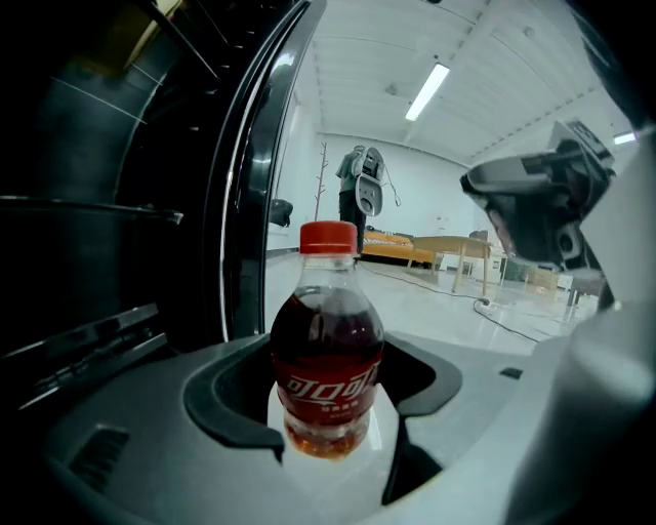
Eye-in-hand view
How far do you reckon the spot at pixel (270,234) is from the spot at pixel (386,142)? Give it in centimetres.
332.3

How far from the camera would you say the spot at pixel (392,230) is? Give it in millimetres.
3121

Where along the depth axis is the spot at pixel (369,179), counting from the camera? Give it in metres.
1.478

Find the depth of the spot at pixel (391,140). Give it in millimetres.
2803

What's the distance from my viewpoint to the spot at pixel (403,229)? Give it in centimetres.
309.9

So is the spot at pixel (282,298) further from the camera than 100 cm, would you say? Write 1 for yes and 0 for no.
0

